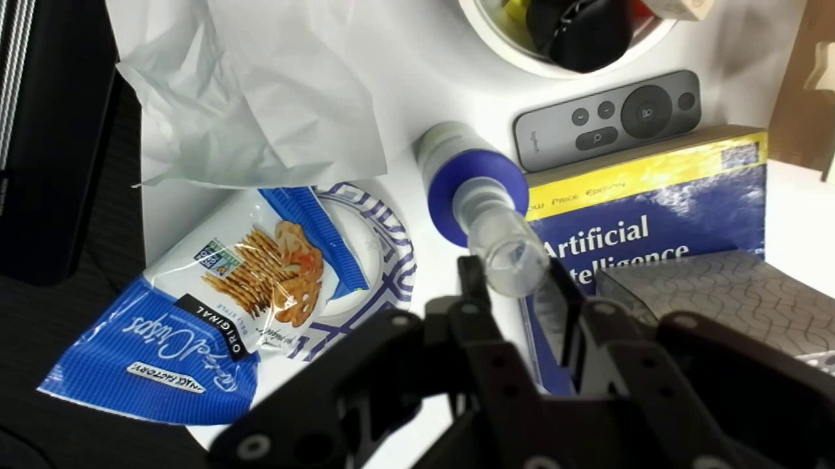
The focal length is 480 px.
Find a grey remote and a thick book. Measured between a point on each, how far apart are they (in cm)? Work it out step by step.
Grey remote: at (630, 116), depth ≈ 35.6 cm
Thick book: at (656, 202), depth ≈ 34.1 cm
Offset in the image plane ≈ 6.7 cm
Depth offset = 35.6 − 34.1 = 1.5 cm
Total distance = √(offset in the image plane² + depth offset²) = √(6.7² + 1.5²) = 6.9 cm
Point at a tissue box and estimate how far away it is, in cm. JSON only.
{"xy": [723, 285], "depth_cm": 30.4}
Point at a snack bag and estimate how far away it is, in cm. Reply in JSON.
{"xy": [233, 294], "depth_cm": 31.2}
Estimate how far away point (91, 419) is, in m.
1.339
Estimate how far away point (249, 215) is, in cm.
29.7
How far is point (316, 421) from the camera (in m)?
0.087
